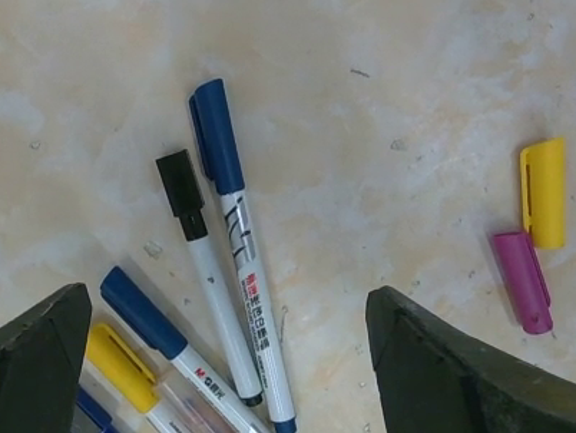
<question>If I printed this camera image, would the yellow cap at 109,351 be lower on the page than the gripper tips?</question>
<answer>Yes.</answer>
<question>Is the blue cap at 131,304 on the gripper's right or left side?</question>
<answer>Left!</answer>
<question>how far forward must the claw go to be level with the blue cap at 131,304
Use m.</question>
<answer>Close to 0.04 m.</answer>
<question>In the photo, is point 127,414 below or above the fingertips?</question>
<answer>In the photo, point 127,414 is below the fingertips.</answer>
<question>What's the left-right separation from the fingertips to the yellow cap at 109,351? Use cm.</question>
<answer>From here, 5 cm to the left.</answer>
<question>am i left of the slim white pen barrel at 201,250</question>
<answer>no</answer>
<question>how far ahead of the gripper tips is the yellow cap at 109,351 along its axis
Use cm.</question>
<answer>2 cm from the fingertips.</answer>
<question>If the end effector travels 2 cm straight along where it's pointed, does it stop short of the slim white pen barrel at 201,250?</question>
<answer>yes</answer>
